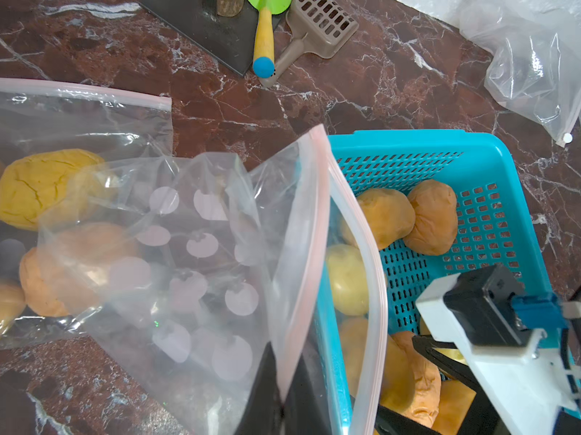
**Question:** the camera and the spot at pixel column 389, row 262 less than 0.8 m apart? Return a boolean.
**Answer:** True

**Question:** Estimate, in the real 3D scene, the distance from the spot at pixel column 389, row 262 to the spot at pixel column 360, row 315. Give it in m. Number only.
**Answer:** 0.101

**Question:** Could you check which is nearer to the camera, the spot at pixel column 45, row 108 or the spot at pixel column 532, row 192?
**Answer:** spot at pixel column 45, row 108

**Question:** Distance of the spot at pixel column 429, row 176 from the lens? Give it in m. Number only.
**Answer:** 0.322

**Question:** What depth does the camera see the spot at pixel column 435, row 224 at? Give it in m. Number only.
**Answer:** 0.295

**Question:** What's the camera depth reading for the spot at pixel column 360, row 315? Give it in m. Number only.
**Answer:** 0.254

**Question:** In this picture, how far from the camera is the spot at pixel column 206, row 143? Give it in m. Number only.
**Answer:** 0.281

